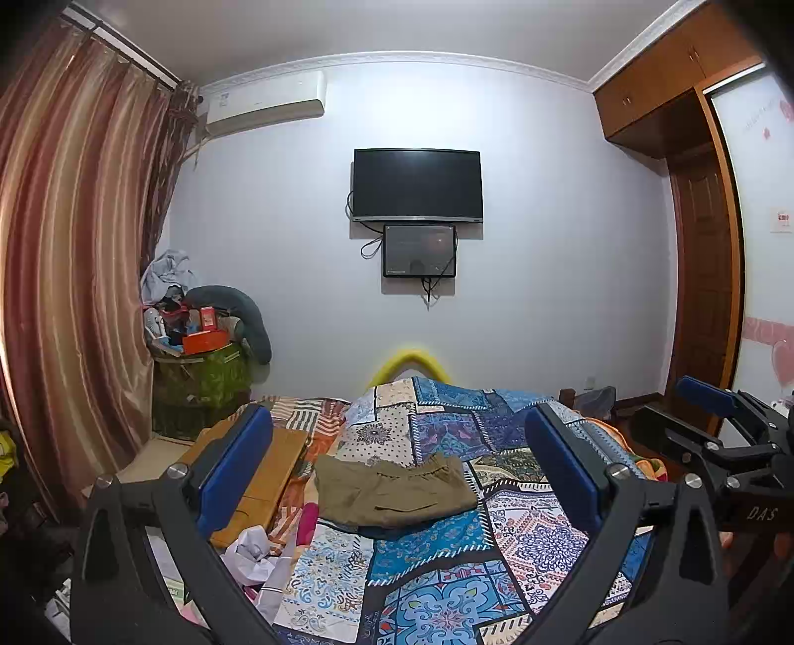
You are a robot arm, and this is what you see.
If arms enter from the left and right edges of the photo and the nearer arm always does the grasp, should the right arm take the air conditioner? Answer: no
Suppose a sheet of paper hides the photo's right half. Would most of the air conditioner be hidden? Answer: no
